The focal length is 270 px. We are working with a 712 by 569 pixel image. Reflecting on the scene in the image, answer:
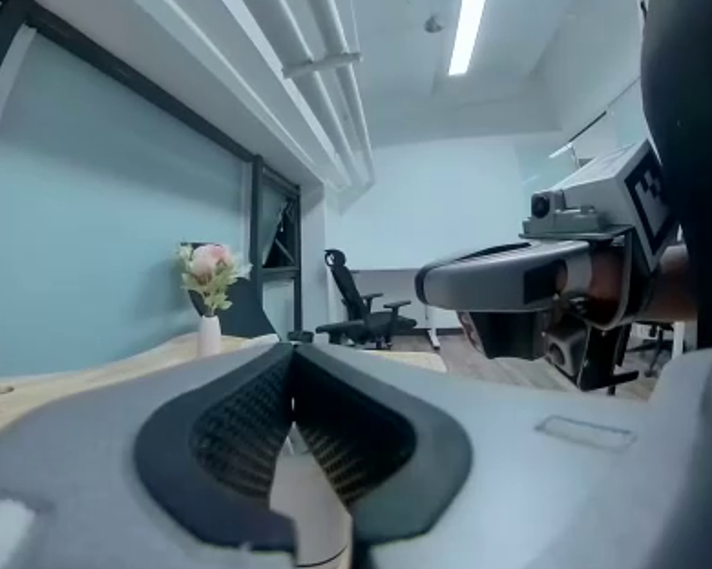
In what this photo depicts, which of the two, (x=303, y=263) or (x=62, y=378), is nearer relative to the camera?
(x=62, y=378)

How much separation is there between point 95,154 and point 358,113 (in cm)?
163.2

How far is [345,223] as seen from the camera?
357.6 centimetres

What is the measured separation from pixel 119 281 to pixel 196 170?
755mm

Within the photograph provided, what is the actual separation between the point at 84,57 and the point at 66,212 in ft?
1.995

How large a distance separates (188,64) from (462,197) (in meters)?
3.314

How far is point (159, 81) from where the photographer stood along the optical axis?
76.9 centimetres

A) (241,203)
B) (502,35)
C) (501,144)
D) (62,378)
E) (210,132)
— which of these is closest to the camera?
(62,378)

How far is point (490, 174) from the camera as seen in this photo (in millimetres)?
3293

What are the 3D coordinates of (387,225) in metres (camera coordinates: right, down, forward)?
(0.419, -0.737, 3.498)

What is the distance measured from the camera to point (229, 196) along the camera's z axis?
1.582 meters

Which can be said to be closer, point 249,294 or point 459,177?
point 249,294

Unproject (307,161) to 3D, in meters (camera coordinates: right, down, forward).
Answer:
(-0.377, -1.021, 2.110)

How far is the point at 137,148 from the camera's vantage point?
83.1cm

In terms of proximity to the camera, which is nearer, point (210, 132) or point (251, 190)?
point (210, 132)

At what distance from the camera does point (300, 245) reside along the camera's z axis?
273.2cm

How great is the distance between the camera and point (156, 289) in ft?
3.426

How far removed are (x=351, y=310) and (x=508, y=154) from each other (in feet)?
9.386

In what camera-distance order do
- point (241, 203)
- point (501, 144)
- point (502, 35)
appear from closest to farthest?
point (241, 203)
point (502, 35)
point (501, 144)

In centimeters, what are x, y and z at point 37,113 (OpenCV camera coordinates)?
(-98.2, -47.9, 37.9)

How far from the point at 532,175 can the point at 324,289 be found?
296.3cm

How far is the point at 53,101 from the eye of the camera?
1.367 feet

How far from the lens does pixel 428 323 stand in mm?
3374
